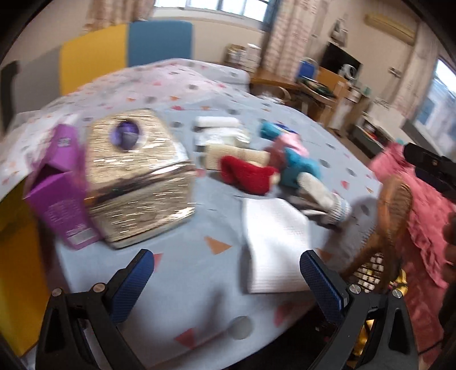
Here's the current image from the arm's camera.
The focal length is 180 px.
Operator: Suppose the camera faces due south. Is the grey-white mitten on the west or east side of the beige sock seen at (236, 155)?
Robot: west
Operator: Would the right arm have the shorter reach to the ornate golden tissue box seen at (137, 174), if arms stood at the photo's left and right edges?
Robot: no
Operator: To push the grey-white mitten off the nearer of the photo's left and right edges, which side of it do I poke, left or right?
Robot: left
